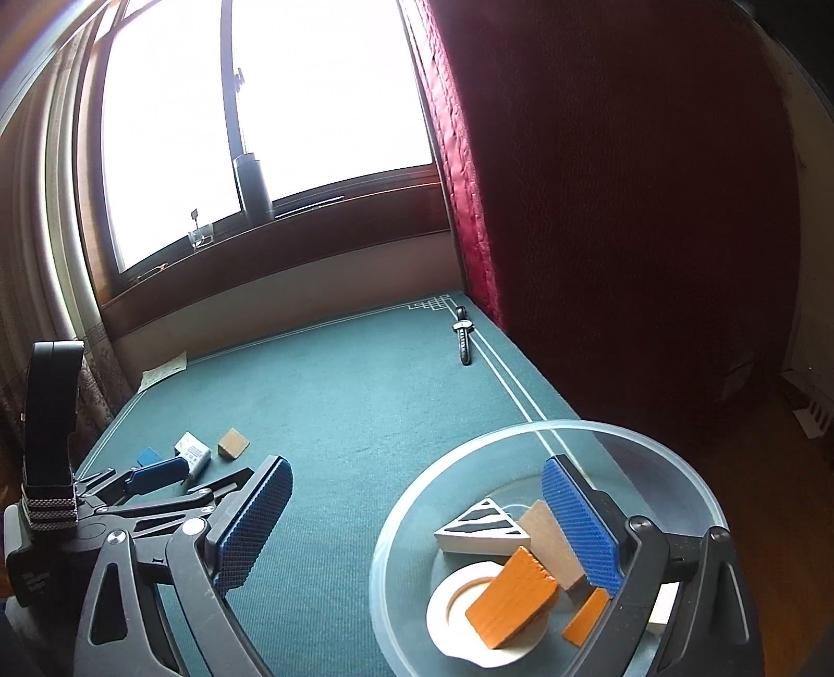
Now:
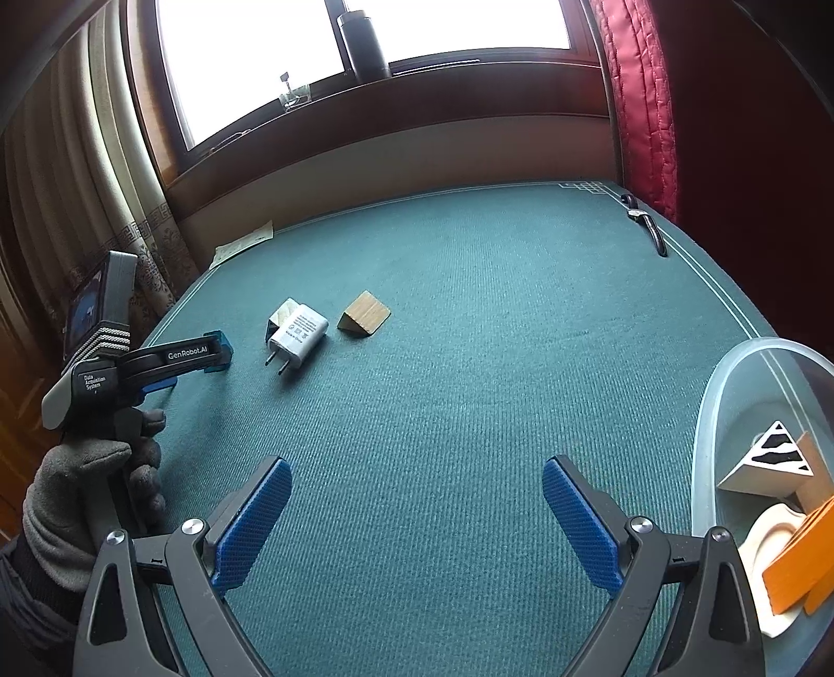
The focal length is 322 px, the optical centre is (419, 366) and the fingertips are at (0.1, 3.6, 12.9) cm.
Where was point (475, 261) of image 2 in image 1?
[311, 397]
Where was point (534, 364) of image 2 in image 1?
[322, 476]
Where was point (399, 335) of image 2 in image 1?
[250, 459]
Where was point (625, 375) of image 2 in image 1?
[382, 479]
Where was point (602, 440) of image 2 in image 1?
[348, 528]
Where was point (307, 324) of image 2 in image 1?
[196, 452]
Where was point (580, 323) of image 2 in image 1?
[365, 441]
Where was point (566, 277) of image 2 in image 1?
[369, 404]
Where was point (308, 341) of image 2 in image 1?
[198, 464]
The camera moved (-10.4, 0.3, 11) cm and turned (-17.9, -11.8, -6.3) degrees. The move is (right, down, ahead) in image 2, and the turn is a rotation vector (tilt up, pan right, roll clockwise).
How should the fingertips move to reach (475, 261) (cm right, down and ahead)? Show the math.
In image 1: (311, 397)
Lens distortion: too large to triangulate
Depth by eye ≈ 29.1 cm
Right of the camera ≈ 5.3 cm
Down from the camera ≈ -10.0 cm
Offset = (right, down, depth) - fingertips = (5.3, -10.0, 29.1) - (0.1, 3.6, 12.9) = (5.2, -13.6, 16.2) cm
Between the fingers? no
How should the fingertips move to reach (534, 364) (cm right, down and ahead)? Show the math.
In image 1: (322, 476)
Lens distortion: too large to triangulate
Depth by eye ≈ 18.8 cm
Right of the camera ≈ 7.0 cm
Down from the camera ≈ -0.2 cm
Offset = (right, down, depth) - fingertips = (7.0, -0.2, 18.8) - (0.1, 3.6, 12.9) = (6.9, -3.8, 5.9) cm
Between the fingers? no
